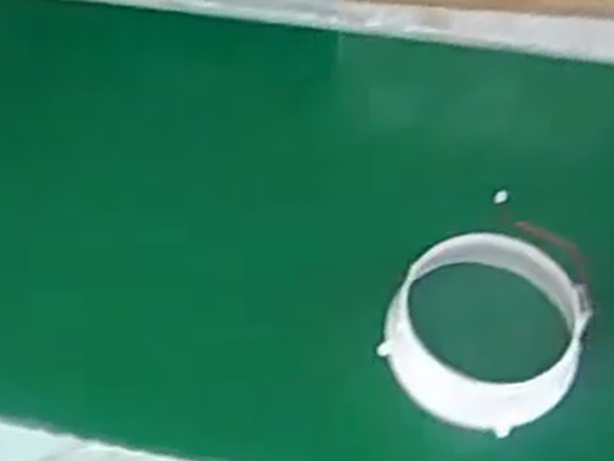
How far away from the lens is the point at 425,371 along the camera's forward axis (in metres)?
0.730

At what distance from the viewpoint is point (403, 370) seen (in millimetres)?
735

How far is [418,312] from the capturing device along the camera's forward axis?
719 millimetres

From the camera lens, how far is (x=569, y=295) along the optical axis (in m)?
0.727
